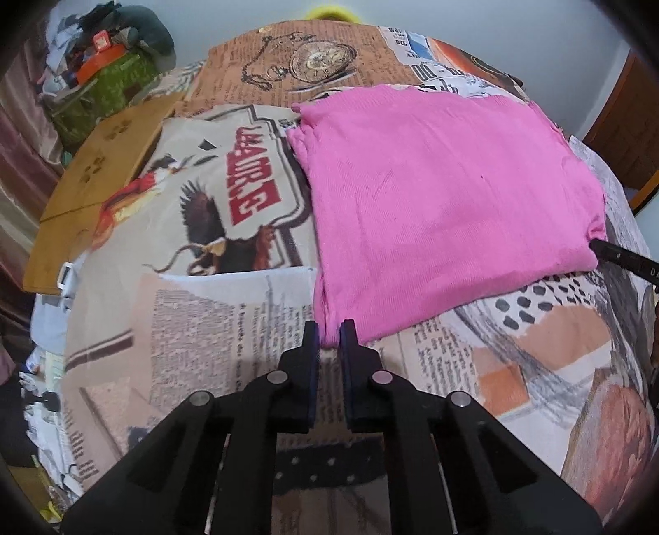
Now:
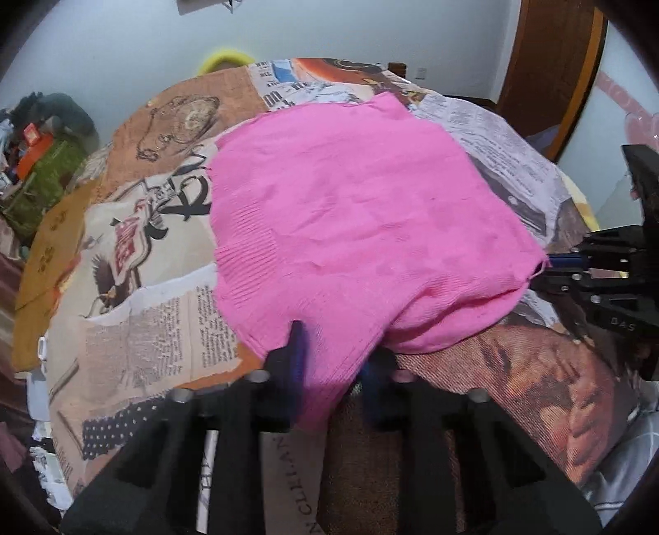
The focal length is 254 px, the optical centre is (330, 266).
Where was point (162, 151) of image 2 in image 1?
[276, 82]
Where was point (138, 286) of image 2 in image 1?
[286, 256]
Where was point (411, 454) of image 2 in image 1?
on the gripper
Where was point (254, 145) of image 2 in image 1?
[454, 124]
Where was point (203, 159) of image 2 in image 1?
hidden
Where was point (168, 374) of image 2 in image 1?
hidden
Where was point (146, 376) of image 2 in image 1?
hidden
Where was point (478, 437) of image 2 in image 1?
on the gripper
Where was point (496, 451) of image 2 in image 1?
on the gripper
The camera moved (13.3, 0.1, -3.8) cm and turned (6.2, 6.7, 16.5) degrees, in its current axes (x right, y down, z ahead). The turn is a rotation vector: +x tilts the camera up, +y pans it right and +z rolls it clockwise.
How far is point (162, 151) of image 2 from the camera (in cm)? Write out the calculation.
Same point in image 1: (276, 82)
Lens distortion: too large to triangulate
Depth by eye ~ 40.6 cm
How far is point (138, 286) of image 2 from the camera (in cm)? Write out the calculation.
Same point in image 1: (286, 256)
Lens distortion: too large to triangulate
Depth by eye ~ 18.1 cm
